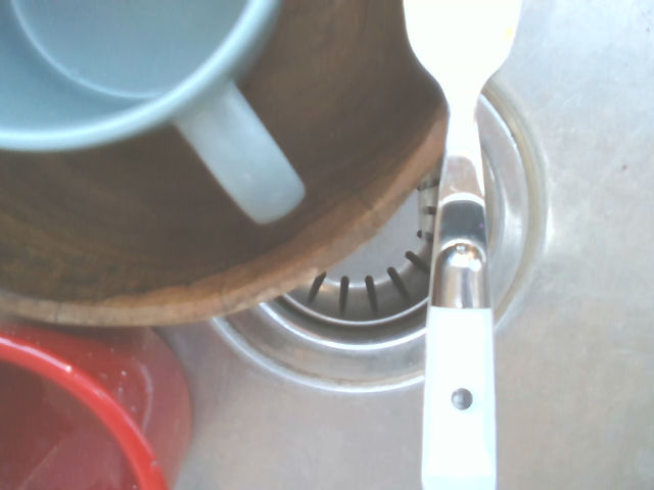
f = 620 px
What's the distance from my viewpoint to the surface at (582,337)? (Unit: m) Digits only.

0.176

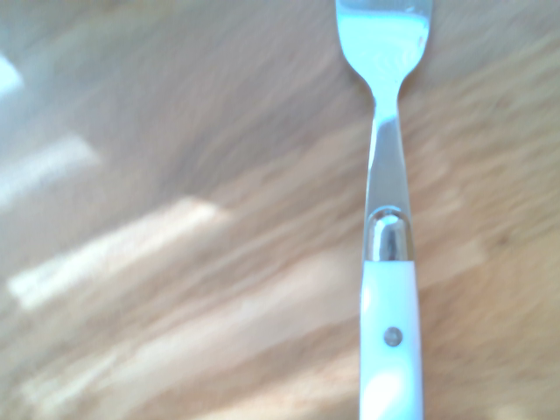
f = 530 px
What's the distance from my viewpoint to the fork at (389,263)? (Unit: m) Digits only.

0.131

